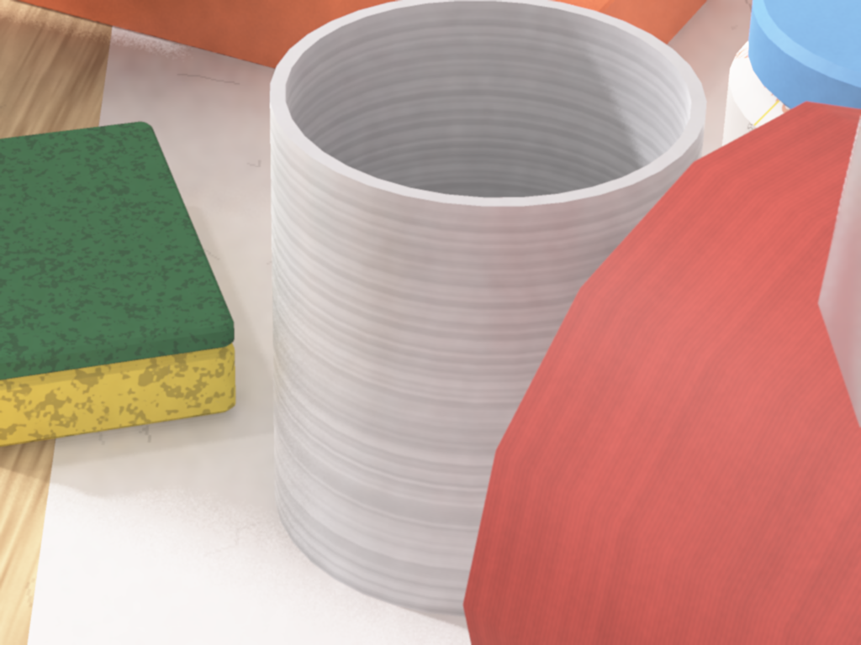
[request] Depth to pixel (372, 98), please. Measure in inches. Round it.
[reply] 21 inches
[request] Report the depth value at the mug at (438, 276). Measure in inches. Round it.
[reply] 19 inches
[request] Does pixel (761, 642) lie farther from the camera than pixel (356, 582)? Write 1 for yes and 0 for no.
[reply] 0
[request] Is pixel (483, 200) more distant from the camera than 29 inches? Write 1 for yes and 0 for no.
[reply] 0
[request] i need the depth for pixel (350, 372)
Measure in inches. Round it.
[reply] 19 inches
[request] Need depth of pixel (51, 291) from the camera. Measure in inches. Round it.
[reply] 22 inches
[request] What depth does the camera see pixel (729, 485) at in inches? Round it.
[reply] 12 inches
